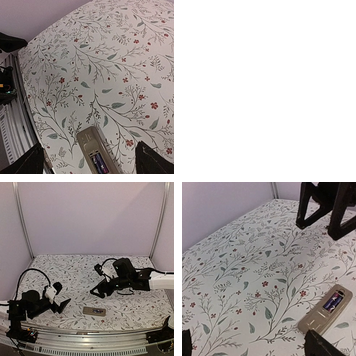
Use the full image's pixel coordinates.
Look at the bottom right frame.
From the end effector fingertips to the remote at pixel (x=318, y=318) it is one hundred ninety millimetres.
